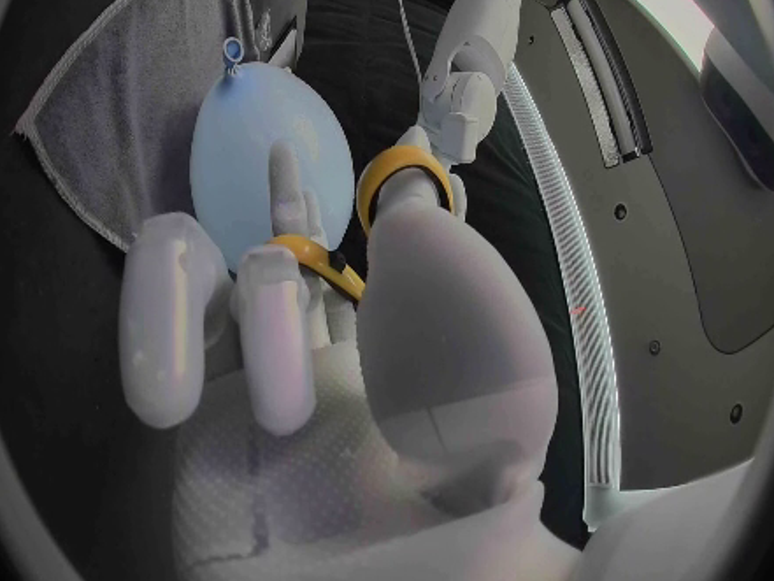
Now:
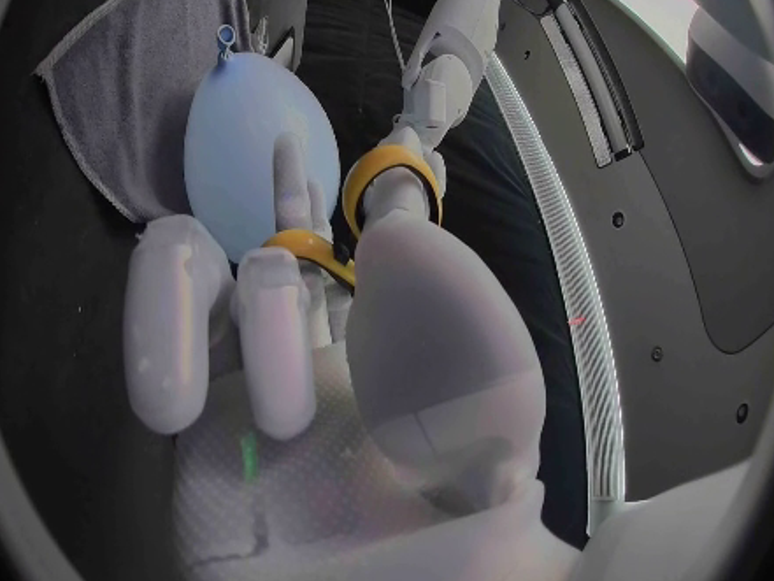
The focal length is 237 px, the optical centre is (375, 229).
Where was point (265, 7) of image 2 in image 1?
[268, 0]
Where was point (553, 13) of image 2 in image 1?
[564, 6]
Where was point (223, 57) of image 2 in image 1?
[230, 73]
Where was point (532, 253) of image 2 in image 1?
[534, 242]
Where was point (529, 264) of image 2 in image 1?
[530, 253]
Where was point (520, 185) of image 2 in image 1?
[523, 173]
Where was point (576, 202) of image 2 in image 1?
[579, 193]
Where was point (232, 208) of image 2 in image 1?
[245, 231]
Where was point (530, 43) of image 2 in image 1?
[535, 29]
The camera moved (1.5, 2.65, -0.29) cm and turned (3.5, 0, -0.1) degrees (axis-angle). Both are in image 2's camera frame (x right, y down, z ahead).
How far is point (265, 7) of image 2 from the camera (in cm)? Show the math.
Same point in image 1: (268, 0)
Lens distortion: too large to triangulate
Depth by eye ≈ 32.2 cm
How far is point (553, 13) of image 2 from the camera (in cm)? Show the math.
Same point in image 1: (564, 6)
Lens distortion: too large to triangulate
Depth by eye ≈ 42.9 cm
